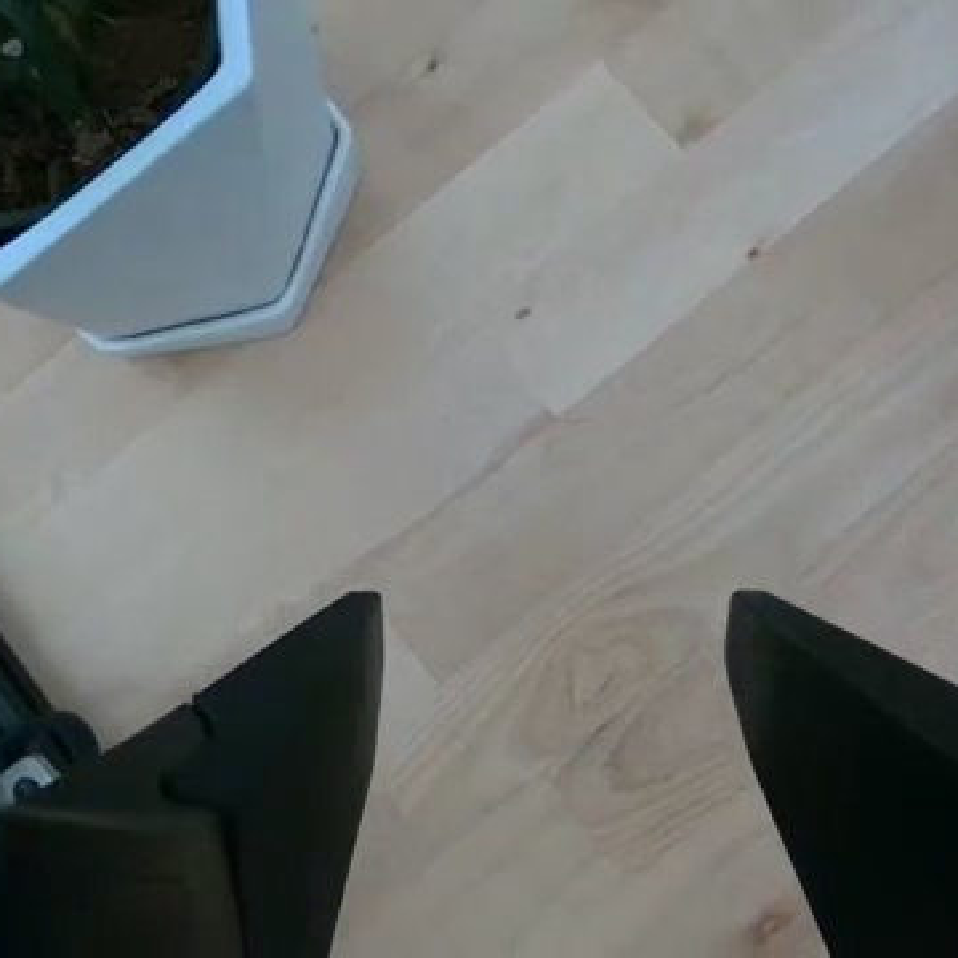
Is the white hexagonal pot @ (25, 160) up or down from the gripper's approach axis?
up

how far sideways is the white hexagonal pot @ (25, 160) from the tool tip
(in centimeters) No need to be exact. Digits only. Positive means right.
-12

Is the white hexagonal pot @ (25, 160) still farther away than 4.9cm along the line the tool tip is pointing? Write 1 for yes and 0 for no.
1

